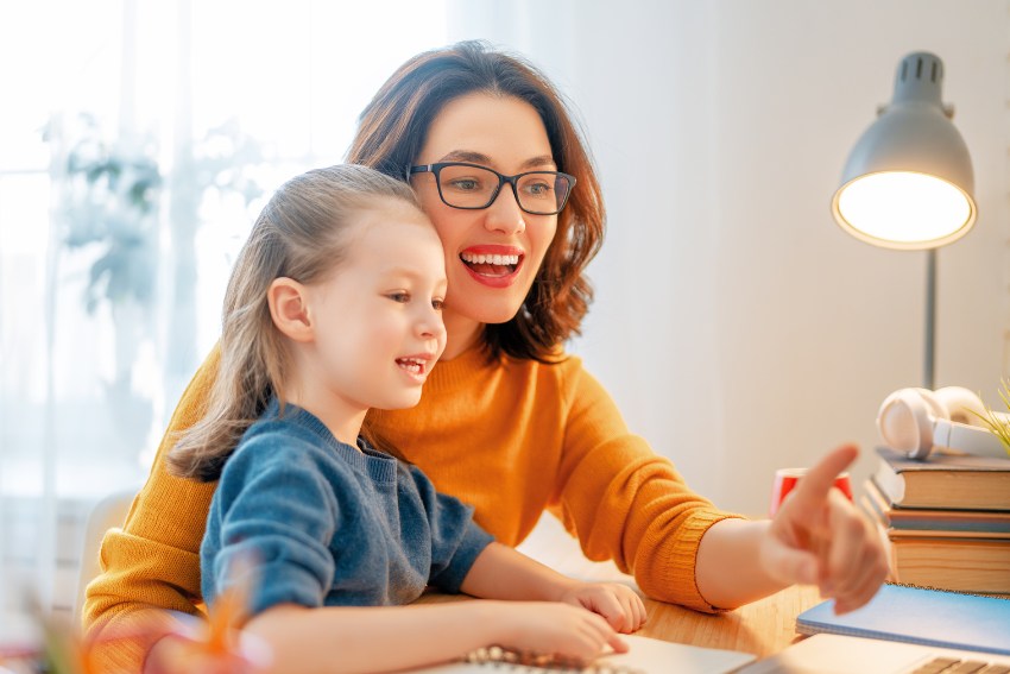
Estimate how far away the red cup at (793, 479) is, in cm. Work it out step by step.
Opposite edges: (771, 495), (851, 481)
Actual span ~ 11.3 cm
Span in the image = sqrt((851 - 771)**2 + (495 - 481)**2) = 81 px
Focal length ~ 1030 px
Distance = focal length * actual span / span in the image = 1030 * 11.3 / 81 = 143.7 cm
